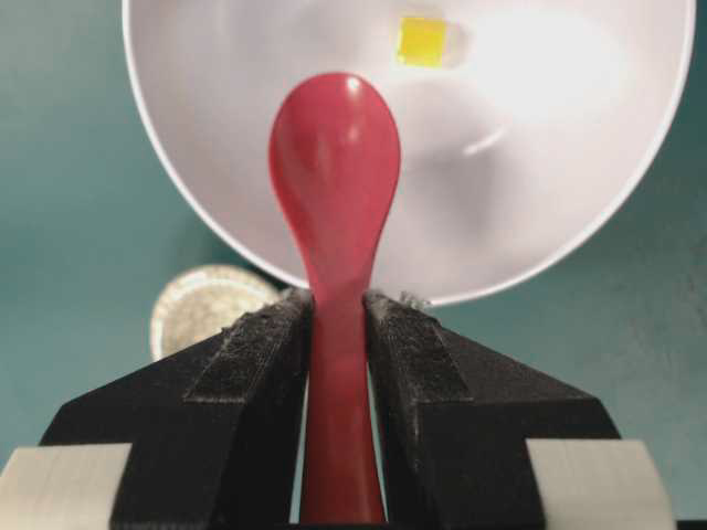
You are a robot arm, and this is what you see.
please estimate depth for the spot at 225,317
Use millimeters. Digits only. 282
At which pixel can you see the bowl, and how far away, in millimeters? 552,166, 211 millimeters
Estimate depth: the block. Use millimeters. Digits only. 220
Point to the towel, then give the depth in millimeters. Not in this picture.
Give me the depth of the spot at 439,307. Use millimeters. Digits only. 284
